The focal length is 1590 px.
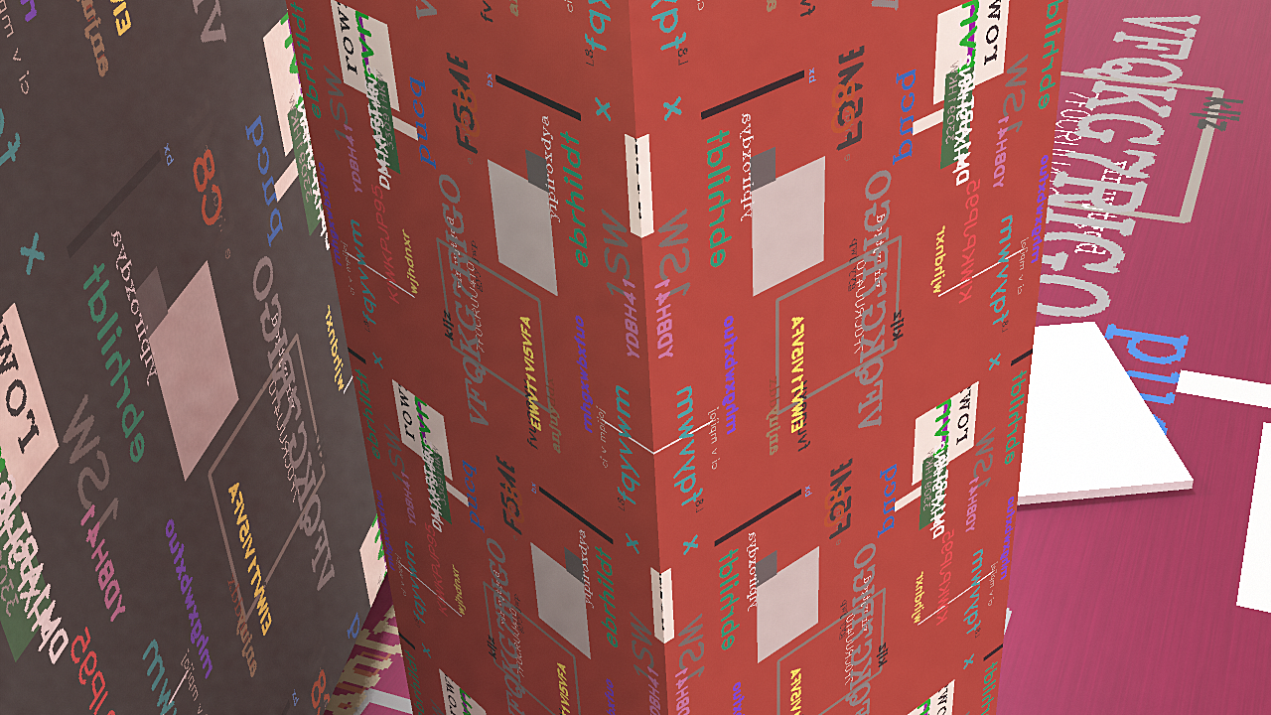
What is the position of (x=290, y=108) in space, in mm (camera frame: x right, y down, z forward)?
(-62, -45, 287)

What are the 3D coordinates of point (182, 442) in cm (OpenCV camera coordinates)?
(-7.1, 1.3, 25.0)

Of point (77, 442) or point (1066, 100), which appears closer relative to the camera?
point (77, 442)

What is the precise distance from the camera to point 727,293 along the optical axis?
0.173 m

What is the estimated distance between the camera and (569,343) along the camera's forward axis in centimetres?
18.0

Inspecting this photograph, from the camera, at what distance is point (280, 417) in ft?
0.948

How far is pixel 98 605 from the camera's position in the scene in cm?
22.6

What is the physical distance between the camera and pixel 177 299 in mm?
246

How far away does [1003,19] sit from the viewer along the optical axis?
186mm

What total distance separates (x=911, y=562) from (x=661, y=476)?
2.31 inches

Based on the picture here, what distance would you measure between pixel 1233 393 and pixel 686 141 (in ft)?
0.915

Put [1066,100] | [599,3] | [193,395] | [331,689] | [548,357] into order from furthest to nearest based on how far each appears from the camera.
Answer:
[1066,100], [331,689], [193,395], [548,357], [599,3]

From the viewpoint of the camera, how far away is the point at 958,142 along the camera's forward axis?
0.190 metres

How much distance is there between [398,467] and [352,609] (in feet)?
0.356

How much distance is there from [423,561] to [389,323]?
0.043 m

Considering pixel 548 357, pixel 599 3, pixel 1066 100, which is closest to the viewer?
pixel 599 3

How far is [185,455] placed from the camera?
251 mm

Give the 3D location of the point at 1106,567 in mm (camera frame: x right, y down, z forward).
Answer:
(102, 46, 345)

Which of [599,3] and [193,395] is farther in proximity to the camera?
[193,395]

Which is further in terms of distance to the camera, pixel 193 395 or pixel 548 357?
pixel 193 395

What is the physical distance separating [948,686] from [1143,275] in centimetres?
23.5

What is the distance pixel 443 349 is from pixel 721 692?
57 mm

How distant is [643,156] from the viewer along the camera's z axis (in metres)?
0.156
